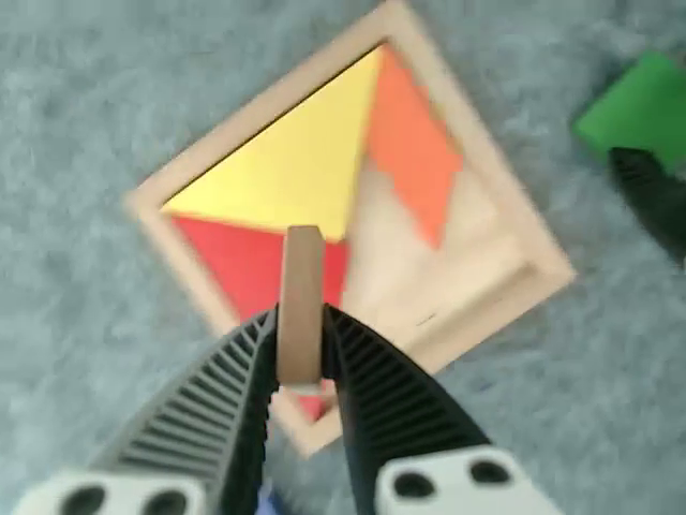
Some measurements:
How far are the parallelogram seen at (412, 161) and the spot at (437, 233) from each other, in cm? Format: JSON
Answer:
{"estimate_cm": 2.6}
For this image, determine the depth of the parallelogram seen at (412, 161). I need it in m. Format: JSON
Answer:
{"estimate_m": 0.167}
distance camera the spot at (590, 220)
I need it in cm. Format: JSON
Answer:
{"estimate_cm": 17.1}
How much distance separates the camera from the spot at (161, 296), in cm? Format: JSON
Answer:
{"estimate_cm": 18.5}
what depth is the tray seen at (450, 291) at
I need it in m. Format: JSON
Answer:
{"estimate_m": 0.172}
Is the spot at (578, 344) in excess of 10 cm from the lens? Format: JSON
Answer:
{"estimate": true}
